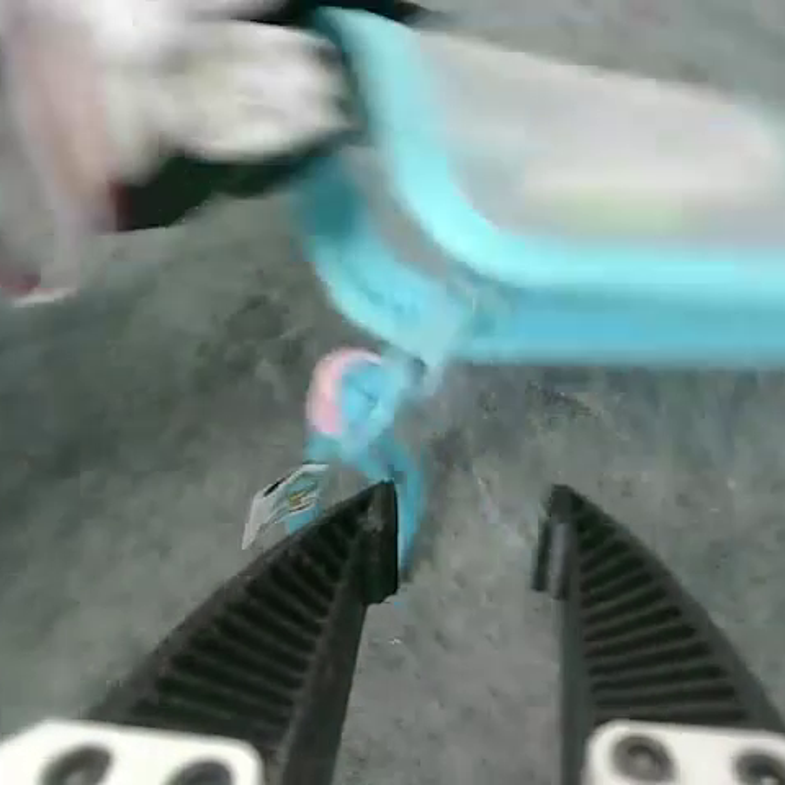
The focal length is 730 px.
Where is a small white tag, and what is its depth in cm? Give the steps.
Location: (288, 499)
Edges: (244, 528), (324, 478)
Apparent size = √((324 - 244)² + (528 - 478)²) = 94 px
True size ≈ 3.1 cm
Distance = focal length × true size / apparent size = 730 × 3.1 / 94 = 24.1 cm
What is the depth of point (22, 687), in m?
0.229
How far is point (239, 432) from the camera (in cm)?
24.8
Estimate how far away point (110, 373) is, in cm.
24.5
